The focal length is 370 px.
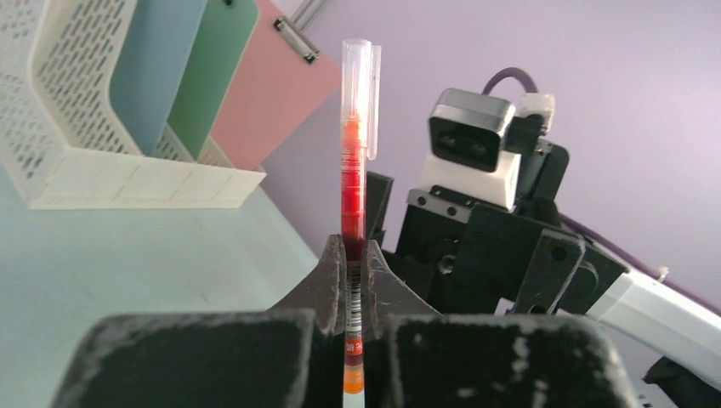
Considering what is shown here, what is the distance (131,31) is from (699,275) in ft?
2.98

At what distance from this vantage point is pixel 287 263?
66.8cm

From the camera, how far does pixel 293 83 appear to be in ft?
2.09

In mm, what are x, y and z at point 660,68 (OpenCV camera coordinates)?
(496, -228, 602)

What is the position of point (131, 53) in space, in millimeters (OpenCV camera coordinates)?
(-293, -192, 459)

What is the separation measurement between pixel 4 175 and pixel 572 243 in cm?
53.1

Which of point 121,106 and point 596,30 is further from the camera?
point 596,30

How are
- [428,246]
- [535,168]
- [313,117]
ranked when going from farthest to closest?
[313,117]
[535,168]
[428,246]

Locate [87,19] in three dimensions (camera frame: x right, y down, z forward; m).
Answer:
(-0.356, -0.242, 0.470)

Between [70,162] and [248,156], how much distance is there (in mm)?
292

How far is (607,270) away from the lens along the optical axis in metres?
0.27

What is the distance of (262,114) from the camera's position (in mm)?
639

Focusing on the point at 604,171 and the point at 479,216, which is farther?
the point at 604,171

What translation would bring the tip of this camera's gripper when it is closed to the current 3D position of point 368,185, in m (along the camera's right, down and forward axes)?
(0.005, -0.030, 0.075)

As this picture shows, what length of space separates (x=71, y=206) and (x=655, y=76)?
0.87 m

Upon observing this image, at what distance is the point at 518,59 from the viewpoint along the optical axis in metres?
0.68

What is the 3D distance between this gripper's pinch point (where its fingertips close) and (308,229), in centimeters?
68.5

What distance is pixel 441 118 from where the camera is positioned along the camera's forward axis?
0.20m

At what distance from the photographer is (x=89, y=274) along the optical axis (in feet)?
1.23

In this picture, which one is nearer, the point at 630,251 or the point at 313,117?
the point at 630,251

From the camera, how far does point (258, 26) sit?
64.3 cm

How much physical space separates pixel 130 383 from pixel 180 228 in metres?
0.55

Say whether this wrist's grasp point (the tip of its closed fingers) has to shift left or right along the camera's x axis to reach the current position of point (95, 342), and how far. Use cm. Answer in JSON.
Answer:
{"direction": "left", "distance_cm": 2.3}

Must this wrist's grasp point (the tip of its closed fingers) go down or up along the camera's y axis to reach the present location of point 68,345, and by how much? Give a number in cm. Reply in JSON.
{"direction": "down", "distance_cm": 10.4}

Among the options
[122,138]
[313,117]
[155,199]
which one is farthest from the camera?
[313,117]

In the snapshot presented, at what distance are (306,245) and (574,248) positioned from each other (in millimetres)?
638

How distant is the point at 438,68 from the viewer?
72.2 centimetres
